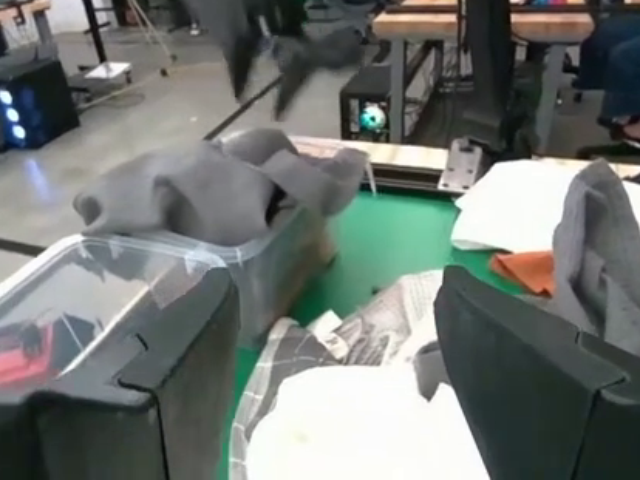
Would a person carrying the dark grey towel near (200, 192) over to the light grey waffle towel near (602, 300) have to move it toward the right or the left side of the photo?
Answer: right
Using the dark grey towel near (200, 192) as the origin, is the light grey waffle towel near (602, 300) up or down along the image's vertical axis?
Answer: down
